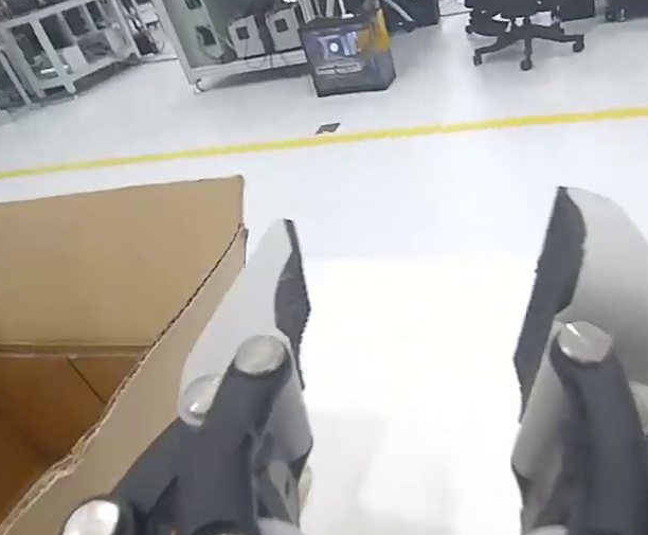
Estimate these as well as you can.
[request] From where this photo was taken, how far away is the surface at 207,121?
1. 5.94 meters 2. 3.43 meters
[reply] 2. 3.43 meters
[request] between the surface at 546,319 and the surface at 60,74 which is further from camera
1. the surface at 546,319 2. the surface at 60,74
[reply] 2. the surface at 60,74
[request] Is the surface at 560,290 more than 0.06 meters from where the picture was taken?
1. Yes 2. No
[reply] 1. Yes
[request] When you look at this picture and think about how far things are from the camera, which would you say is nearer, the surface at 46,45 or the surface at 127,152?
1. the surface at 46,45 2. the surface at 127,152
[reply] 2. the surface at 127,152
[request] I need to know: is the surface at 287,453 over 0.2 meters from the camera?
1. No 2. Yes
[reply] 1. No
